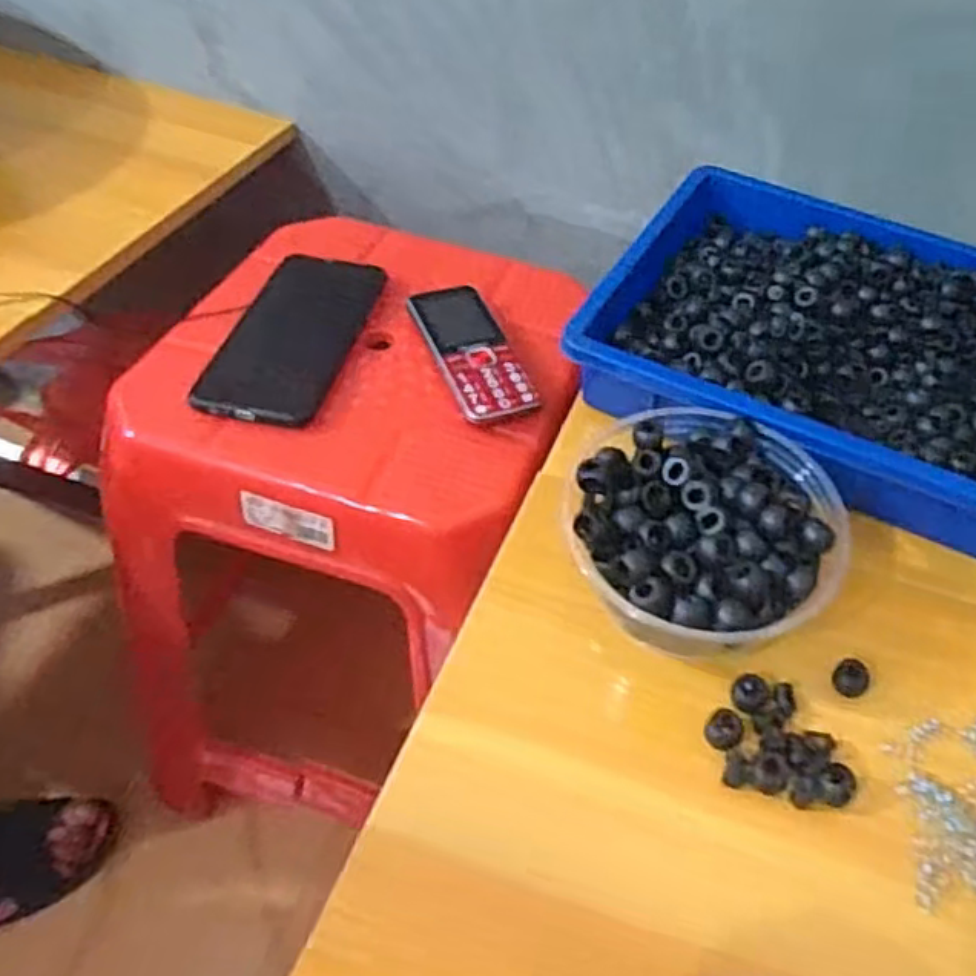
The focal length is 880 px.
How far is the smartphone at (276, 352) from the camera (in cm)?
58.9
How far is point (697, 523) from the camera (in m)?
0.404
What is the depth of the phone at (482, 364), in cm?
59.2
